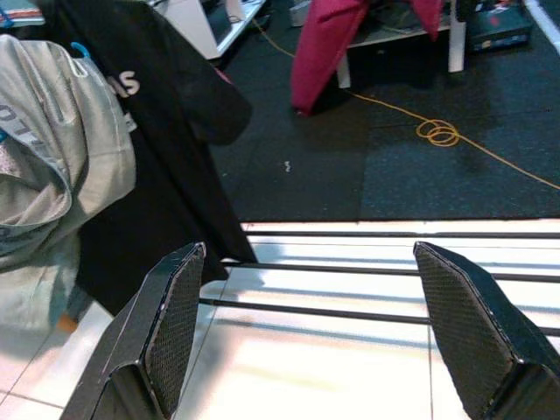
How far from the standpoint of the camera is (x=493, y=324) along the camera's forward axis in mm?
74

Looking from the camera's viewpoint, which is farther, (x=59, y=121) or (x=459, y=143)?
(x=459, y=143)

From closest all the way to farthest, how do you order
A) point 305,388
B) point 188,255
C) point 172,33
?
point 188,255, point 172,33, point 305,388

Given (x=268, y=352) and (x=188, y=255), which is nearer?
(x=188, y=255)

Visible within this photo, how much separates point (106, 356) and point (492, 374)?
76mm

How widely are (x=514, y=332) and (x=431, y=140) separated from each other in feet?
4.02

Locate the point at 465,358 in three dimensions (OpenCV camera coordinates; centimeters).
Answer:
(4.3, 3.5, 8.1)

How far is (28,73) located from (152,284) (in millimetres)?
410

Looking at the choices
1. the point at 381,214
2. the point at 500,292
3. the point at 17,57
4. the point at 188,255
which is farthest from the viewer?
the point at 381,214

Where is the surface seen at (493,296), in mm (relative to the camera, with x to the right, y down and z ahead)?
(48, 20, 80)

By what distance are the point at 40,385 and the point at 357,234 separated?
0.95 metres

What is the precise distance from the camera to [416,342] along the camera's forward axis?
792 millimetres

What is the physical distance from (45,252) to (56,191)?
0.07 meters

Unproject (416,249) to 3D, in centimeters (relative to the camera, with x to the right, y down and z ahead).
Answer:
(4.7, 1.5, 12.1)

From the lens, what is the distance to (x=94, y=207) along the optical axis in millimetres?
409

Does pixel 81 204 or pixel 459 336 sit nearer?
pixel 459 336

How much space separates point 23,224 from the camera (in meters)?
0.36

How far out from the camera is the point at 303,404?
0.77 metres

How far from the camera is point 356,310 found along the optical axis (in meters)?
0.88

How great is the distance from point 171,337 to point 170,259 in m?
0.03

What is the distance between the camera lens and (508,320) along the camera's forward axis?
0.242ft

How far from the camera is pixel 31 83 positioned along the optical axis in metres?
0.38

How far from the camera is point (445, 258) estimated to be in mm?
98
